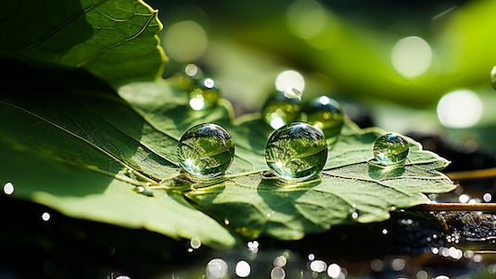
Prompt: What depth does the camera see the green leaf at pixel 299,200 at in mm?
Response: 87 mm

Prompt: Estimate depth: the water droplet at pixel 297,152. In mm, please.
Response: 91 mm

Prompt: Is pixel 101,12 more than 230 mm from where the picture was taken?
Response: No

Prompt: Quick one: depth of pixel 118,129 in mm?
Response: 96 mm

